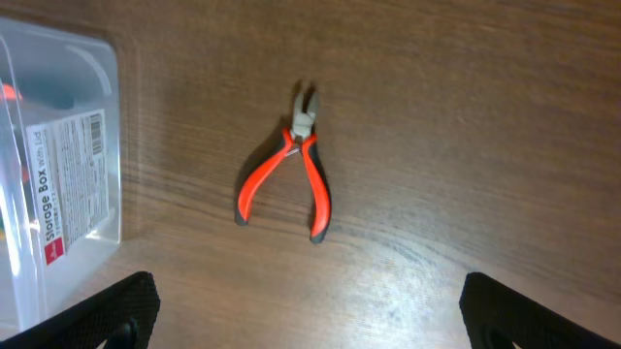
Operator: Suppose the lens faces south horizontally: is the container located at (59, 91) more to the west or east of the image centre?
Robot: east
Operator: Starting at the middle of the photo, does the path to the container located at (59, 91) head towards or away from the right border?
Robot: away from
